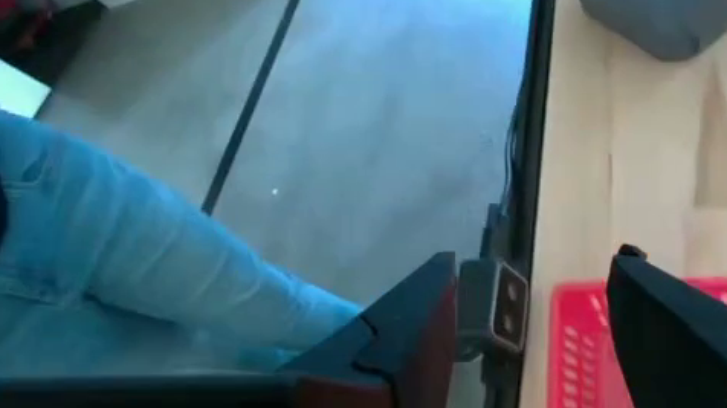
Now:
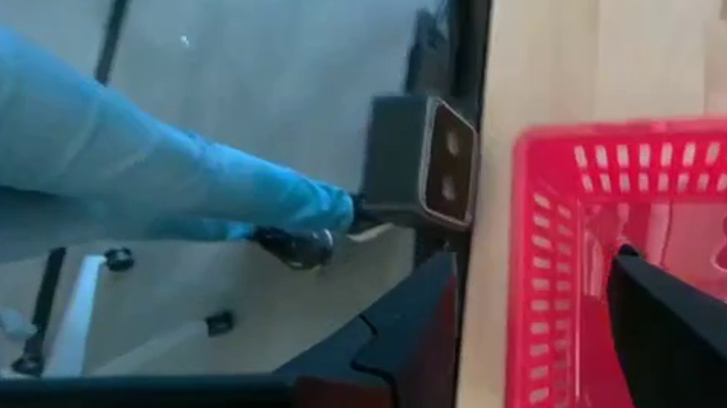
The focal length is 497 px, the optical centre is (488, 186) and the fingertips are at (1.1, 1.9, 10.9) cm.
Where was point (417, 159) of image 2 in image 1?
[490, 299]
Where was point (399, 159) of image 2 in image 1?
[477, 302]
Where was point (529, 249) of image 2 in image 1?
[561, 364]
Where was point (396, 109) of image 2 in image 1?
[474, 268]
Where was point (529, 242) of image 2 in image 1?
[561, 360]
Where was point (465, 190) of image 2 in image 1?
[519, 325]
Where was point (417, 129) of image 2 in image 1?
[490, 280]
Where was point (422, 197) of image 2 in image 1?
[491, 326]
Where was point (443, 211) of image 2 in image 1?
[505, 337]
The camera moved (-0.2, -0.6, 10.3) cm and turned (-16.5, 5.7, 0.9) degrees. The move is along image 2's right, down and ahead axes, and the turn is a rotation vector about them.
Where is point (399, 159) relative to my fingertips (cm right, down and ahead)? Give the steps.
Same point in image 1: (477, 302)
Lens distortion: small
With the camera's turn undone = (477, 302) rotated by (16.5, -5.7, -0.9) degrees = (428, 158)
Disparity in x = 428 - 399 = 29 px
Pixels from centre = 428 - 488 = -60 px
Depth = (focal length · move right - pixels from centre · move ahead) / disparity = (497 · (-0.2) - (-60) · 10.3) / 29 = (-99.4 - (-618)) / 29 = 518.6 / 29 = 17.9 cm
Right of the camera = (x - centre x) · depth / focal length = (399 - 488) · 17.9 / 497 = -3.2 cm
Down from the camera = (y - centre y) · depth / focal length = (159 - 186) · 17.9 / 497 = -1.0 cm
From the fingertips = (right, down, depth) - fingertips = (-3.2, -1.0, 17.9) - (1.1, 1.9, 10.9) = (-4.3, -2.9, 7.0) cm
If I closed now, would that point be between the fingertips? no
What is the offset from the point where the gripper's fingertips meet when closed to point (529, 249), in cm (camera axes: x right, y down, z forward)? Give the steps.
Same point in image 1: (561, 364)
Lens distortion: small, but the shift is too small to rely on once the turn is undone
Depth ≈ 15.6 cm
Right of the camera = (x - centre x) · depth / focal length = (529 - 488) · 15.6 / 497 = 1.3 cm
Down from the camera = (y - centre y) · depth / focal length = (249 - 186) · 15.6 / 497 = 2.0 cm
From the fingertips = (right, down, depth) - fingertips = (1.3, 2.0, 15.6) - (1.1, 1.9, 10.9) = (0.2, 0.1, 4.7) cm
If I closed now, would that point be between the fingertips? no
